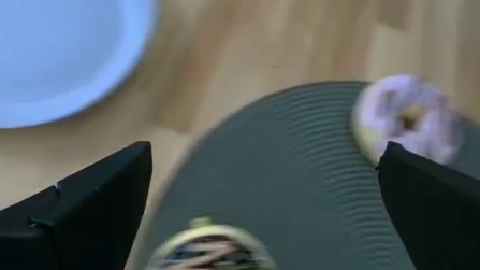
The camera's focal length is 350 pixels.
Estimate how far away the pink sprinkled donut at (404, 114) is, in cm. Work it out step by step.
Physical size ≈ 8.4 cm
Edges: (352, 118), (457, 120)
Size in pixels = √((457 - 352)² + (120 - 118)²) = 105 px
Depth = focal length × physical size / size in pixels = 350 × 8.4 / 105 = 28.0 cm
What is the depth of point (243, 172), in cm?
27.0
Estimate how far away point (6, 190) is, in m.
0.242
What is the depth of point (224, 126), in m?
0.282
